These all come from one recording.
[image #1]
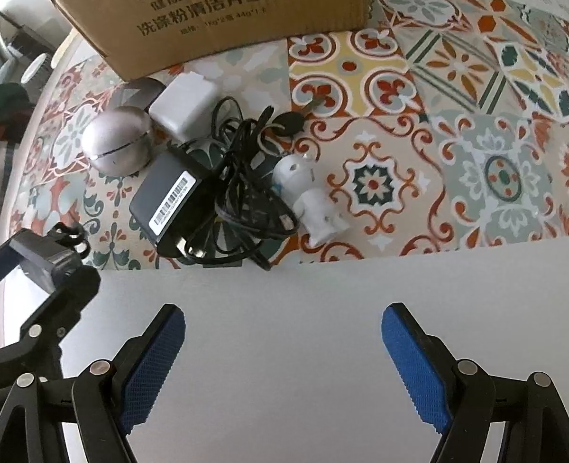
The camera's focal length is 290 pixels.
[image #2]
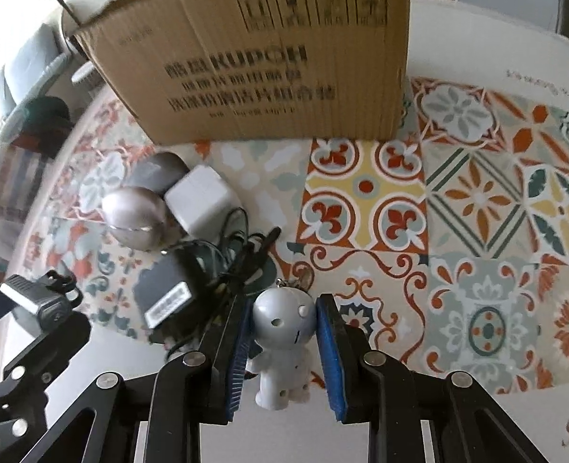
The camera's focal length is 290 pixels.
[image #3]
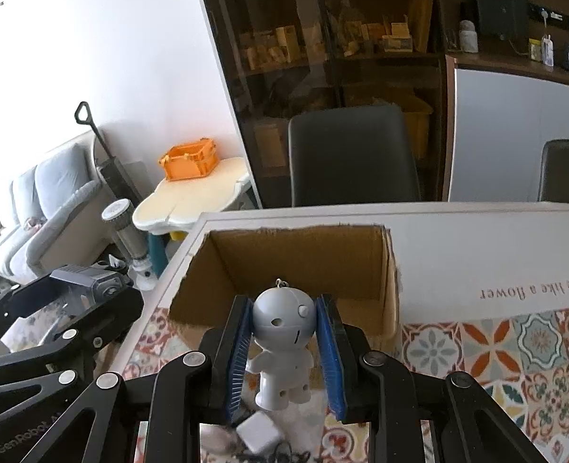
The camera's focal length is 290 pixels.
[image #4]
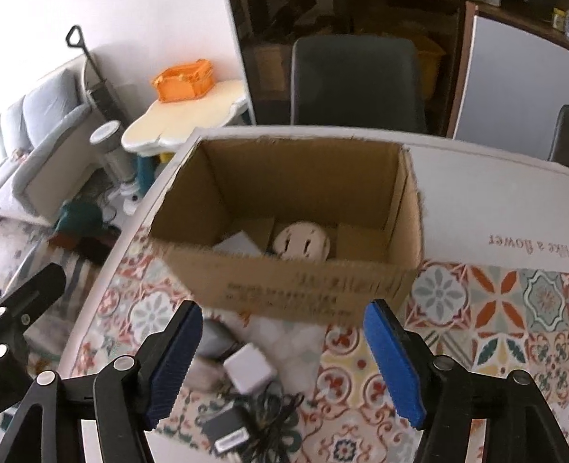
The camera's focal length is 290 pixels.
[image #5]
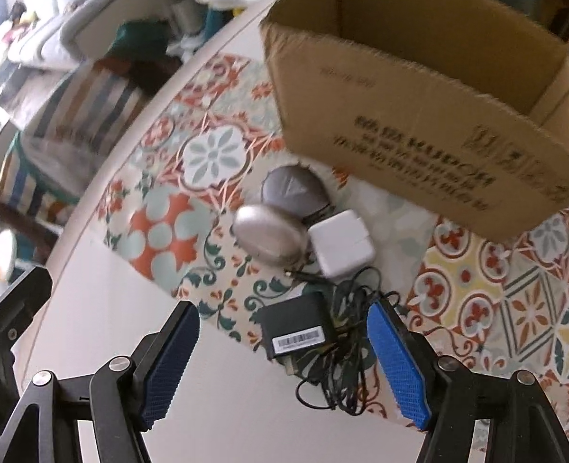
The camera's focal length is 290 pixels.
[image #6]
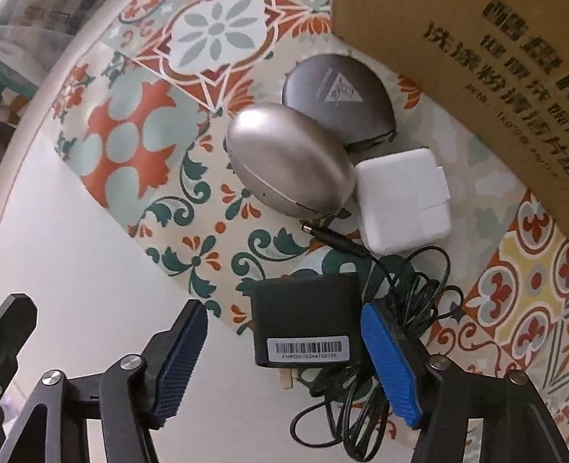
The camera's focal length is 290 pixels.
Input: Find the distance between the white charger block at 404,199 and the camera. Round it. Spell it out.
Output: Five inches
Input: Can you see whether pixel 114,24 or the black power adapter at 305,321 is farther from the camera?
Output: Pixel 114,24
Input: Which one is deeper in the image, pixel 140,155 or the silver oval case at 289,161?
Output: Pixel 140,155
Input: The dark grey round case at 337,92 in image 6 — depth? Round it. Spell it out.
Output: Five inches
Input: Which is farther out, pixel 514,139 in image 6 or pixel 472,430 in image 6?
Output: Pixel 472,430 in image 6
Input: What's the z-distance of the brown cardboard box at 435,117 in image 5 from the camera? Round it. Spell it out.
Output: Six inches
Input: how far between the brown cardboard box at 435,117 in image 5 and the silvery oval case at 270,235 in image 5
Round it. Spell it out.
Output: Five inches
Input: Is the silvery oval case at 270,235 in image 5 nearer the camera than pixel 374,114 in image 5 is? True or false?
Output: False
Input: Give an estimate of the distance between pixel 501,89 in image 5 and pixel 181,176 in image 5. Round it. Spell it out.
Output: Thirteen inches
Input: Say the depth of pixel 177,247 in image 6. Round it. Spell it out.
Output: Six inches
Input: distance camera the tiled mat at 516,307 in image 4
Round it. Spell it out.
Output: Eleven inches
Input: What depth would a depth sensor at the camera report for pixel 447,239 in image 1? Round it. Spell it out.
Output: Six inches
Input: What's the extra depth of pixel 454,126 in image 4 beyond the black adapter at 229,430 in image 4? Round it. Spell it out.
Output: Twenty-six inches
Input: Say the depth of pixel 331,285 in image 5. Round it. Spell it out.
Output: Nine inches
